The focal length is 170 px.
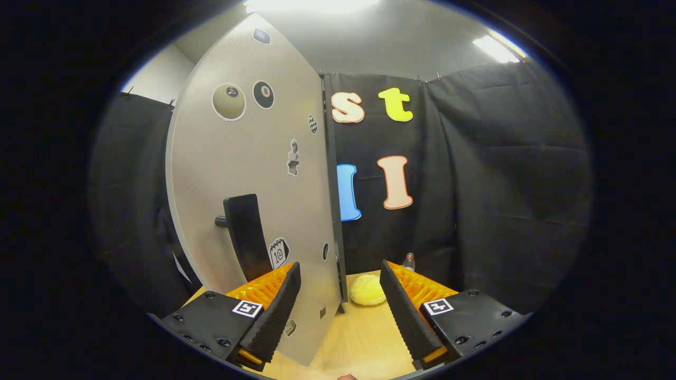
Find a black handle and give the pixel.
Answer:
[245, 235]

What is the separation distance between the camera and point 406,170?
0.882 m

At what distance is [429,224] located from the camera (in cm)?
88.2

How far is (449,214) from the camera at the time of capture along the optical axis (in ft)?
2.602

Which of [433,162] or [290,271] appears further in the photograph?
[433,162]

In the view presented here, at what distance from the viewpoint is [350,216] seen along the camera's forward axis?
0.878 m

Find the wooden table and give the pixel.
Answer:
[359,338]

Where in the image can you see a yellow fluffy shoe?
(367,290)

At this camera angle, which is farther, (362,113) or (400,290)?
(362,113)

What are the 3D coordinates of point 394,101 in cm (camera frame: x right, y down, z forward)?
(31.1, -66.0, 86.1)

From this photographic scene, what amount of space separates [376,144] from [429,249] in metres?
0.745

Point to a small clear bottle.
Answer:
(409, 262)

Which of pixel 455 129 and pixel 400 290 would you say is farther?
pixel 455 129

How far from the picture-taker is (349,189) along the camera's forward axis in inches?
34.29

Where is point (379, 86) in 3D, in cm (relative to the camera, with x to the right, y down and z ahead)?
(23.4, -79.6, 85.5)

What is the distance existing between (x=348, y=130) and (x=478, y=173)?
2.318 ft

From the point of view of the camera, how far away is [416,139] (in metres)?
0.869

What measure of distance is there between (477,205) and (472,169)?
0.195 meters

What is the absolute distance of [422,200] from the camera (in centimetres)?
90.7

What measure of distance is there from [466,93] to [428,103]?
11.66 inches

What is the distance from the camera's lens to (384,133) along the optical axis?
0.873 metres

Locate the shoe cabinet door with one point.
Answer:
(248, 173)
